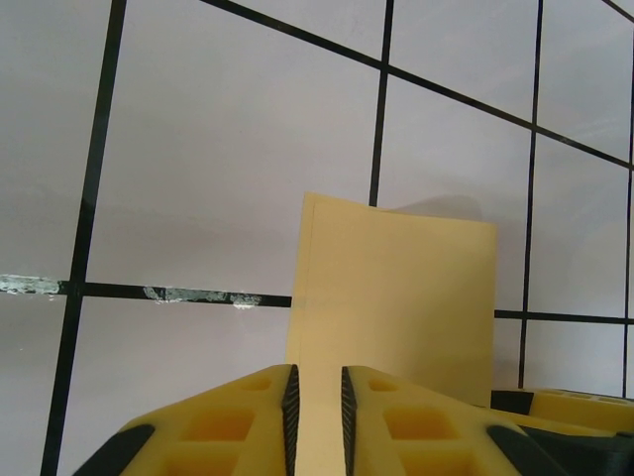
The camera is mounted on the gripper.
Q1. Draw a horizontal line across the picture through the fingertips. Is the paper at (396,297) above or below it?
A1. above

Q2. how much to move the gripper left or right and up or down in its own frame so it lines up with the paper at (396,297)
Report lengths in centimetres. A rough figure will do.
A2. right 3 centimetres, then down 2 centimetres

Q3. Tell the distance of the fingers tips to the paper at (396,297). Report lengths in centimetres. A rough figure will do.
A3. 8 centimetres

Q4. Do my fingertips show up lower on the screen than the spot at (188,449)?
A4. no

